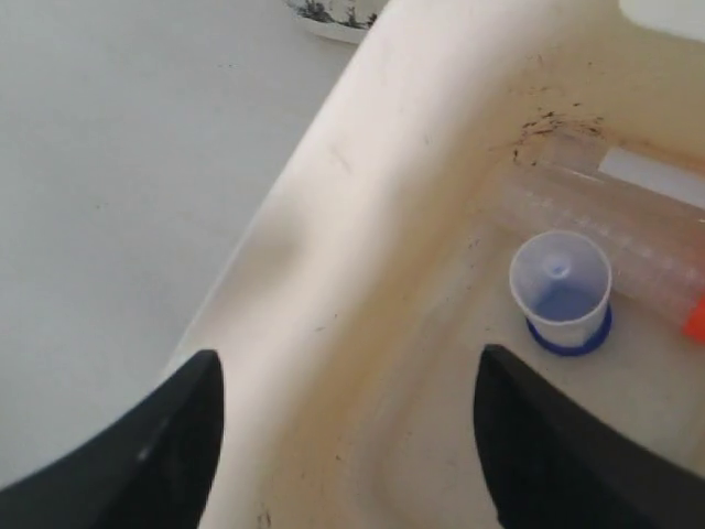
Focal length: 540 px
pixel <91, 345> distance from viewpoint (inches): 14.3
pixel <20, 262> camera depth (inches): 16.3
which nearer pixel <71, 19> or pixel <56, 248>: pixel <56, 248>
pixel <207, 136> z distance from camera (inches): 14.9
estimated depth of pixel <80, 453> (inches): 2.9
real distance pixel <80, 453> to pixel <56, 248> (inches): 14.8
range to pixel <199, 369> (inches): 4.0
